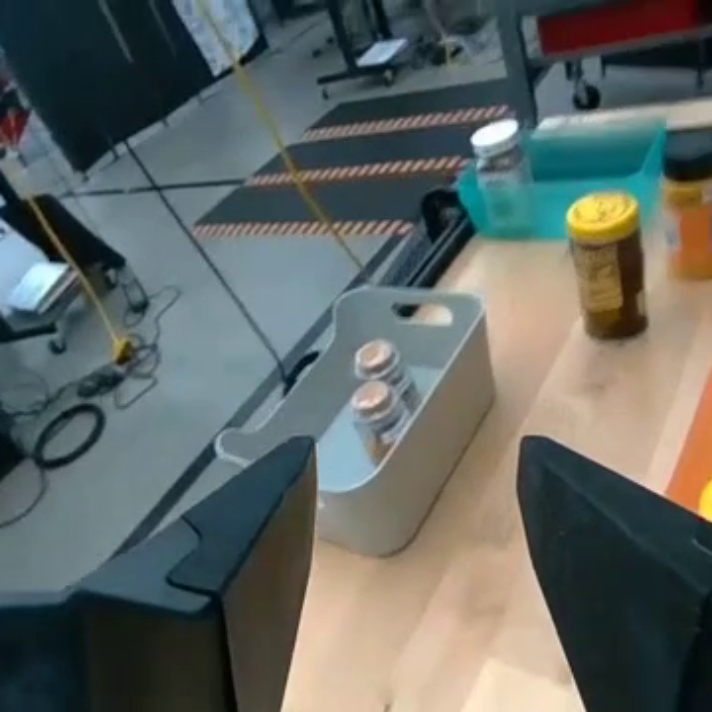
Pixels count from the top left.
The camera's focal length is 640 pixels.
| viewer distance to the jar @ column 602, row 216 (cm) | 45.2 |
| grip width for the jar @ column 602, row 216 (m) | 0.047 |
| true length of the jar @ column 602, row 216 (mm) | 113 |
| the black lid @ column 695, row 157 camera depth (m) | 0.469 |
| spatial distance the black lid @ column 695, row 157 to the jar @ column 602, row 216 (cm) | 9.2 |
